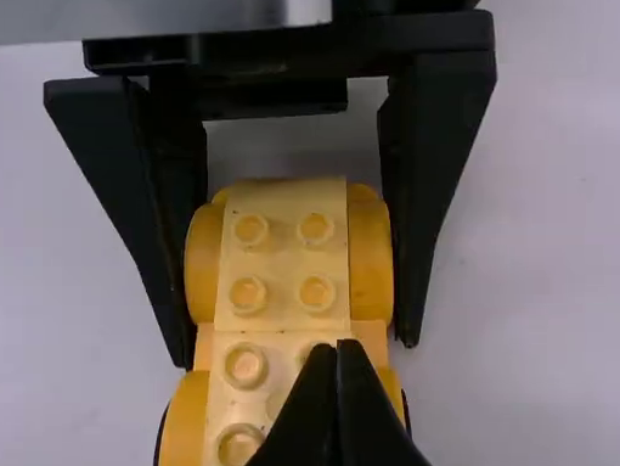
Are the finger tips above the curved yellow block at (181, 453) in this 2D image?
Yes.
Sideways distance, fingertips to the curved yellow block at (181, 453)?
Around 3.3 centimeters left.
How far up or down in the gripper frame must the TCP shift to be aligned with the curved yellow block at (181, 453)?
2.1 centimeters down relative to the gripper axis.
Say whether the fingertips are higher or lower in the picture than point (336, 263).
The fingertips are lower in the picture.
